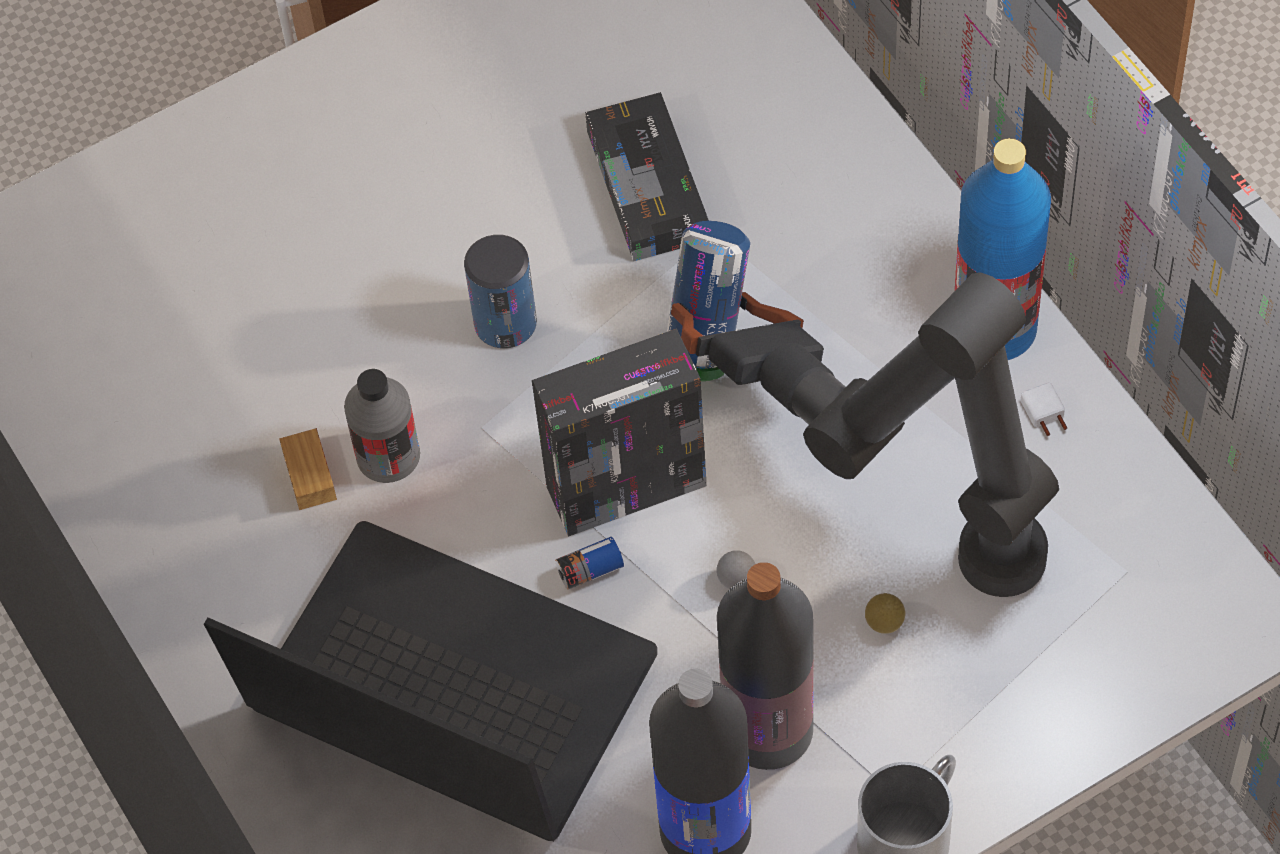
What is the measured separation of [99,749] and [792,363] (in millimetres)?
1025

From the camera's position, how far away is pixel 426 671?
325.1cm

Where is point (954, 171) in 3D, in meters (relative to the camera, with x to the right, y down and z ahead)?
(0.354, -0.288, 3.737)

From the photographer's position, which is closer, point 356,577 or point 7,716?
point 356,577

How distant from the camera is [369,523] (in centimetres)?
334.0

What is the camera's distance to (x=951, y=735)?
3203 mm

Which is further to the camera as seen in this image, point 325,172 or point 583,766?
point 325,172

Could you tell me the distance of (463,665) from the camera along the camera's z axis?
3.25 metres

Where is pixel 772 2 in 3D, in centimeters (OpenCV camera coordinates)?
(14.7, -46.9, 366.9)

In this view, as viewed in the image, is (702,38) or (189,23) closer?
(702,38)

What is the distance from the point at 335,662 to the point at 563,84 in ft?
2.42

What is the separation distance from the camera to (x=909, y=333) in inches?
135.45

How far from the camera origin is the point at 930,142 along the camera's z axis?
3.76 m

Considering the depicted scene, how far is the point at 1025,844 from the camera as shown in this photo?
391.2cm

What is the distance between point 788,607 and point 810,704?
0.613 ft

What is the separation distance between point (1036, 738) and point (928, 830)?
14.5 centimetres

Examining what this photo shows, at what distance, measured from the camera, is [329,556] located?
333.7cm
